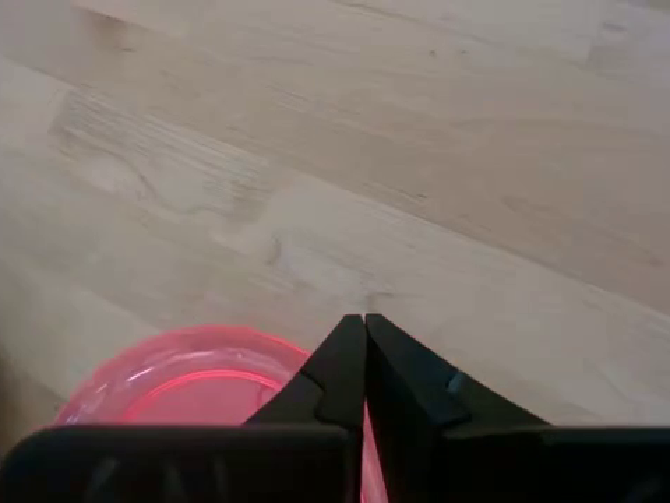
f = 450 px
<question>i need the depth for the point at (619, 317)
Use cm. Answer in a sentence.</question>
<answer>The point at (619, 317) sits about 17.7 cm away.</answer>
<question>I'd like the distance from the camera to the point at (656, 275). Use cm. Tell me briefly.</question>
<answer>Depth: 17.9 cm.</answer>
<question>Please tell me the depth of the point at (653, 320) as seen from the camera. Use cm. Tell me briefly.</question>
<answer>Close to 17.5 cm.</answer>
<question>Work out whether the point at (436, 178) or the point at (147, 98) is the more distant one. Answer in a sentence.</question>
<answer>The point at (147, 98) is farther.</answer>
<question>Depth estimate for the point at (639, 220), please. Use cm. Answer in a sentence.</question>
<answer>I'd estimate 18.5 cm.</answer>
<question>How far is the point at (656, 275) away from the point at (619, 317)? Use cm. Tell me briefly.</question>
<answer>2.3 cm or so.</answer>
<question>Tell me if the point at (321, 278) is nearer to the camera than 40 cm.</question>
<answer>Yes.</answer>
